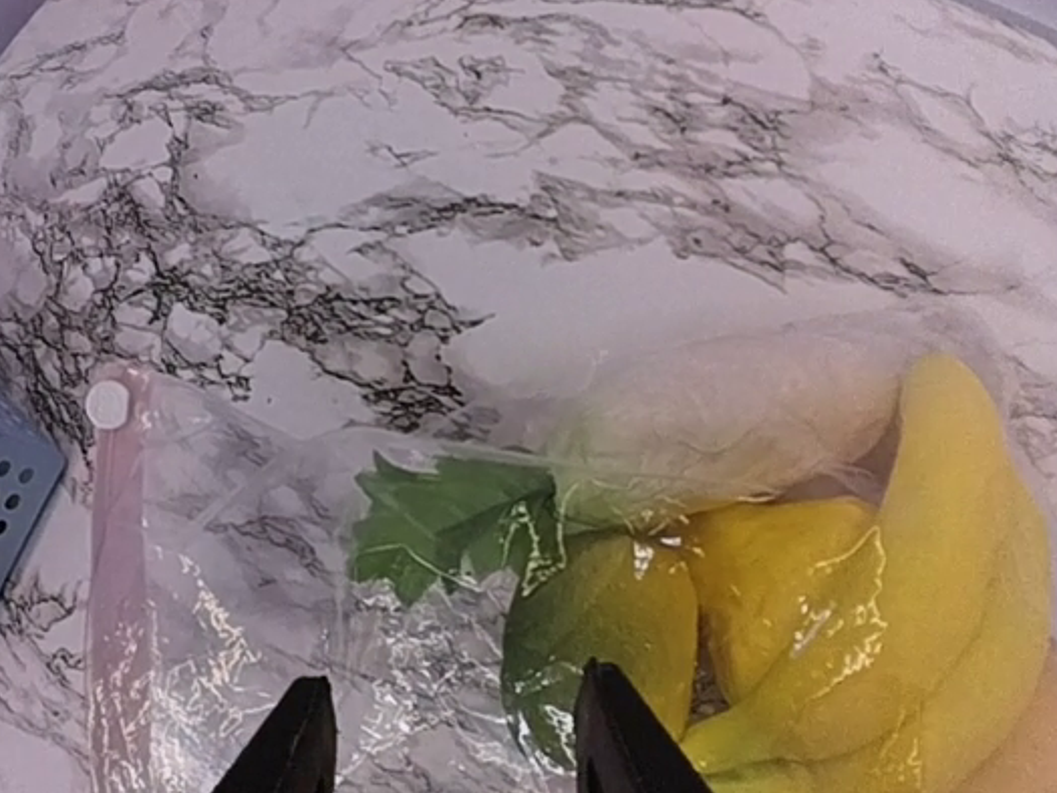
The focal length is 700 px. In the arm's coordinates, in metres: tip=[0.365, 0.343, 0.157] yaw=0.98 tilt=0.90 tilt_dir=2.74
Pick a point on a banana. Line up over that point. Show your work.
Banana: at (909, 594)
Spot straight below the gripper: (524, 673)
Offset right in the image ≈ 0.091 m
Offset up in the image ≈ 0.009 m
Image right, in the arm's axes = (cos(yaw), sin(yaw)) = (cos(0.98), sin(0.98)) = (0.557, 0.830)
Image up, in the arm's axes = (-sin(yaw), cos(yaw)) = (-0.830, 0.557)
Move = offset right × image right + offset up × image up = 0.091 × (0.557, 0.830) + 0.009 × (-0.830, 0.557) = (0.043, 0.081) m
Target = tip + move = (0.365, 0.343) + (0.043, 0.081) = (0.408, 0.424) m
Length of the move = √(0.043² + 0.081²) = 0.092 m
Lined up before moving (within 0.02 m)? 0.092 ≥ 0.02, so no
